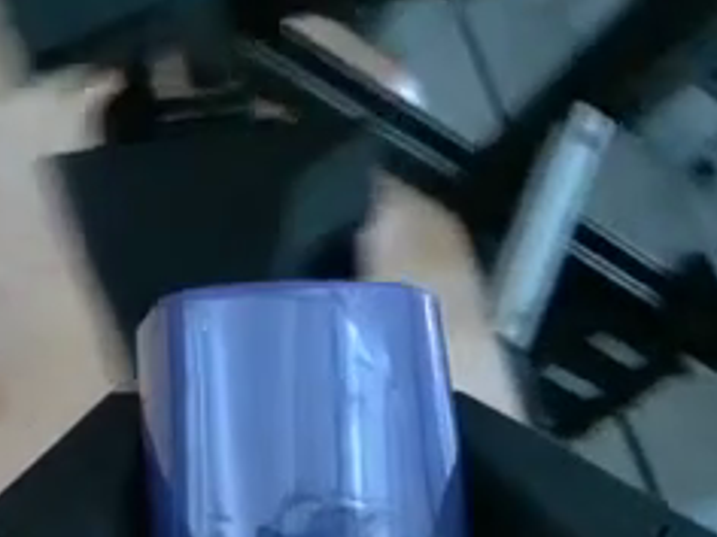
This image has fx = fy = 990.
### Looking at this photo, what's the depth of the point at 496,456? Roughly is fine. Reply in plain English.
Roughly 4 inches.

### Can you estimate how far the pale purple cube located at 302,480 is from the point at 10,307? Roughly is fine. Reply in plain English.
I get 11 inches.

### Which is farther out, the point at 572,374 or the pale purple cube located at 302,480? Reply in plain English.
The point at 572,374, by depth.

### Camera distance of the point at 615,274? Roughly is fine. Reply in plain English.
About 28 inches from the camera.

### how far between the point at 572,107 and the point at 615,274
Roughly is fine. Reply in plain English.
Around 6 inches, point to point.

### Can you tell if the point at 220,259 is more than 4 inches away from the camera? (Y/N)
Y

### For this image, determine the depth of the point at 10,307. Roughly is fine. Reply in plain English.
Estimated at 13 inches.

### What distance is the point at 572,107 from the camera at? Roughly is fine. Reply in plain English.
The point at 572,107 sits about 24 inches away.

